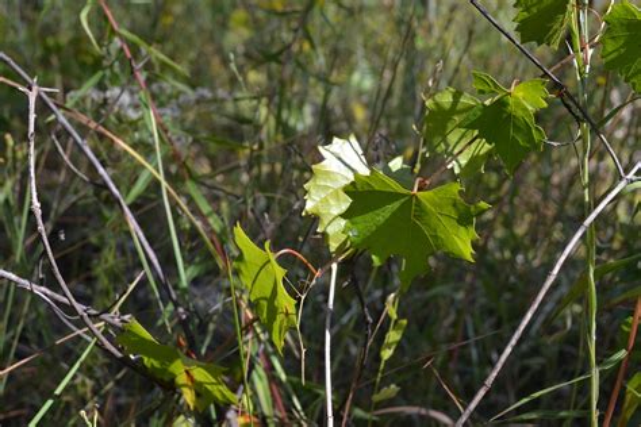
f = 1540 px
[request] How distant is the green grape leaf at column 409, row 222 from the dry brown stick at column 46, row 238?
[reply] 23.0 centimeters.
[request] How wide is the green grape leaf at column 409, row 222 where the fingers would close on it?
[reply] 7.5 centimeters.
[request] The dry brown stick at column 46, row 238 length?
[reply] 17.1 centimeters.
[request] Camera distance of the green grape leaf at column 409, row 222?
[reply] 89.3 centimeters.
